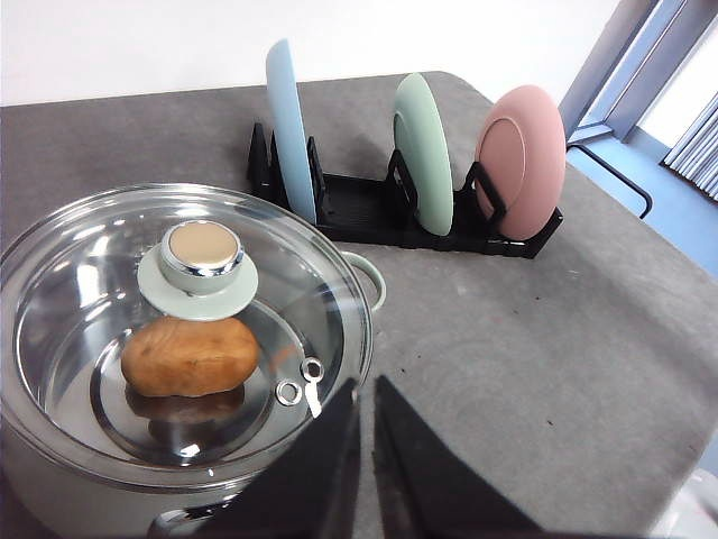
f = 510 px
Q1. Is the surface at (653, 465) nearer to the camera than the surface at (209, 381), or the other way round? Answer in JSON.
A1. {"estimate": "surface at (209, 381)"}

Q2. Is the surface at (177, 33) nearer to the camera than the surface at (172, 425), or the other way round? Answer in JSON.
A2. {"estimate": "surface at (172, 425)"}

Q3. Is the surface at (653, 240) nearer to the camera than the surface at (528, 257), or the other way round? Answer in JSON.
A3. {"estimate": "surface at (528, 257)"}

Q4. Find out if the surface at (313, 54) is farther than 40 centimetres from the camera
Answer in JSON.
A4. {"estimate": true}

